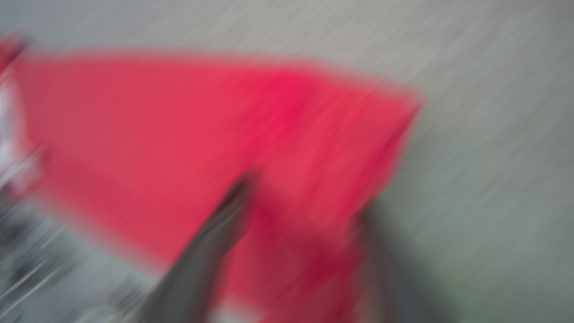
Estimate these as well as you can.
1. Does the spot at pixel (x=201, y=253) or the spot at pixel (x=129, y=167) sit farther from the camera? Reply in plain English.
The spot at pixel (x=129, y=167), I'd say.
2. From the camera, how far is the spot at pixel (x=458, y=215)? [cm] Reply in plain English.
Estimated at 7.8 centimetres.
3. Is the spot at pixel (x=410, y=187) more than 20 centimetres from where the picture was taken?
no
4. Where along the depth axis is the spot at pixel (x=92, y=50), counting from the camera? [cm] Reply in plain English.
16.7 centimetres.
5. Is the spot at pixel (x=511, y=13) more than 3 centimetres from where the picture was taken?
yes
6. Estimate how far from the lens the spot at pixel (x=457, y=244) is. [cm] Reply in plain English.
Looks like 8.0 centimetres.
